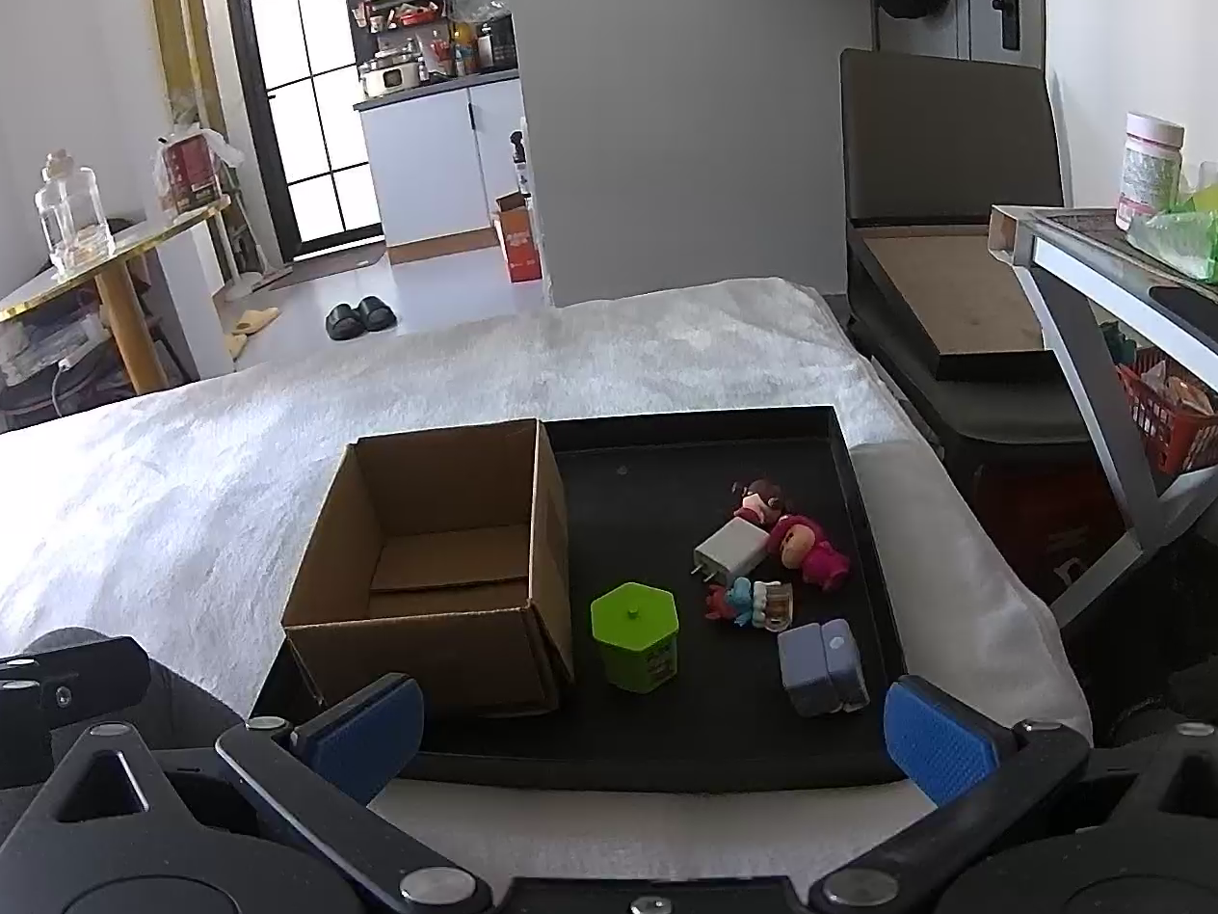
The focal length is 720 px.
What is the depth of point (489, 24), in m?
2.422
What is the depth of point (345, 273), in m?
2.784
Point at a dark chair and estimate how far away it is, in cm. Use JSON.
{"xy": [950, 145], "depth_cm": 89.5}
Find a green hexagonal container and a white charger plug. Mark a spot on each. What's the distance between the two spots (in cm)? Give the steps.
Green hexagonal container: at (635, 635), depth: about 40.2 cm
White charger plug: at (731, 549), depth: about 49.2 cm
Difference across the image: about 7.8 cm
Depth difference = 49.2 - 40.2 = 9.0 cm
Straight-line distance = sqrt(difference across the image^2 + depth difference^2) = sqrt(7.8^2 + 9.0^2) = 11.9 cm
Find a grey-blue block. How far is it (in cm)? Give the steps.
Pixel: (821, 667)
Edges: (782, 679), (861, 661)
Size in the image = sqrt((861 - 782)^2 + (679 - 661)^2) = 81 px
True size: about 4.5 cm
Depth = focal length * true size / size in the image = 720 * 4.5 / 81 = 40.0 cm
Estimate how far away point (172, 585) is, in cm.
53.6
